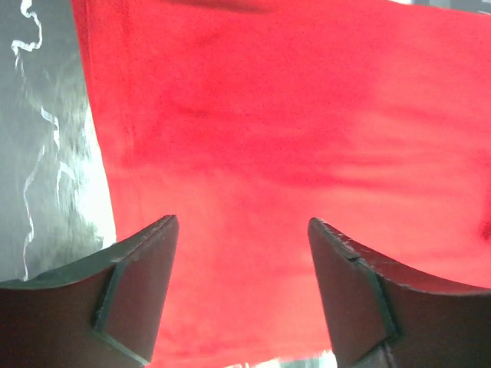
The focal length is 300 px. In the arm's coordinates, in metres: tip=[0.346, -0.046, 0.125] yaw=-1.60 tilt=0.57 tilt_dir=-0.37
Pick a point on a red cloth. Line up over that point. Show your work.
Red cloth: at (341, 111)
Going straight down, the gripper lands at: (217, 168)
Error right in the image ≈ 0.105 m
Error up in the image ≈ 0.047 m
Image right, in the arm's axes = (cos(yaw), sin(yaw)) = (cos(-1.60), sin(-1.60)) = (-0.029, -1.000)
Image up, in the arm's axes = (-sin(yaw), cos(yaw)) = (1.000, -0.029)
Move = error right × image right + error up × image up = 0.105 × (-0.029, -1.000) + 0.047 × (1.000, -0.029) = (0.044, -0.106) m
Goal = tip + move = (0.346, -0.046) + (0.044, -0.106) = (0.390, -0.152) m
Distance to move = √(0.044² + (-0.106)²) = 0.115 m
Lined up already (within 0.02 m)? 0.115 ≥ 0.02, so no
